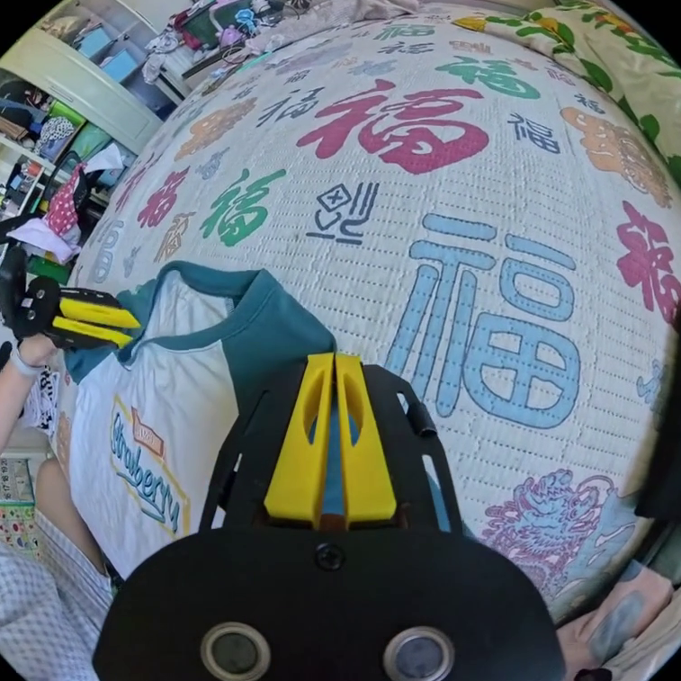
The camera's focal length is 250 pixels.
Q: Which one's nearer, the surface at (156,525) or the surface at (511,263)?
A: surface at (511,263)
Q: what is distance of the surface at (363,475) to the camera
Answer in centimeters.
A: 6.4
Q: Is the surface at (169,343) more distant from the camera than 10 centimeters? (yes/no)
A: Yes
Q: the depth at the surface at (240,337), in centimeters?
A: 19.7
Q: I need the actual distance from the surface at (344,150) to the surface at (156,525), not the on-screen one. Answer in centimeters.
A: 45.9
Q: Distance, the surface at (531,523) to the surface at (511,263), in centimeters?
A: 17.6
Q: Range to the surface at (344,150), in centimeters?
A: 21.5
